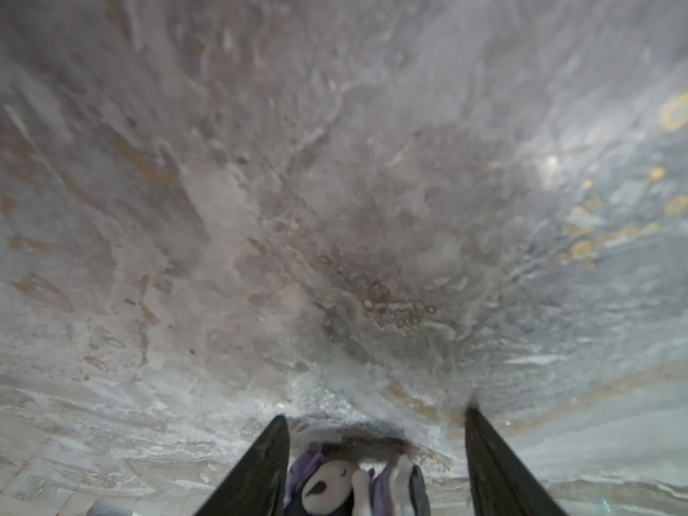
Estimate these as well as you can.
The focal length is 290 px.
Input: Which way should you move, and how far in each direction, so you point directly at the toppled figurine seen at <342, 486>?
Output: Left 13 mm, down 26 mm
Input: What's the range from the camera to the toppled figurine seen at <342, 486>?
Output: 104 mm
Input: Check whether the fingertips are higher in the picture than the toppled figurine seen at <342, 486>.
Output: Yes
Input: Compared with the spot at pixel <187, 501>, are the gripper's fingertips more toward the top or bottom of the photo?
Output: Top
